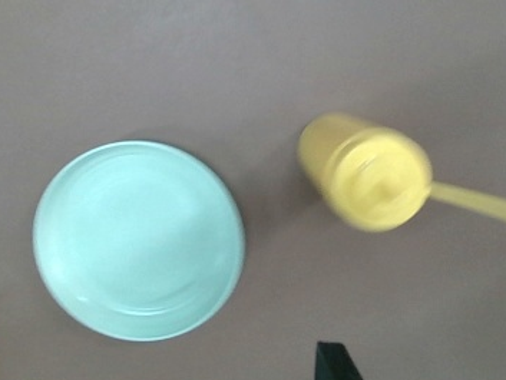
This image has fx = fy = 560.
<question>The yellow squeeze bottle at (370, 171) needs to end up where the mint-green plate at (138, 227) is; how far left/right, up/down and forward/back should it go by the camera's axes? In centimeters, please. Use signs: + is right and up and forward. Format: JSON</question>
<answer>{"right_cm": -16.7, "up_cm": -6.2, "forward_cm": 19.3}</answer>
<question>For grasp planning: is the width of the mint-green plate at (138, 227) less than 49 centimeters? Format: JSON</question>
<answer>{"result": true}</answer>
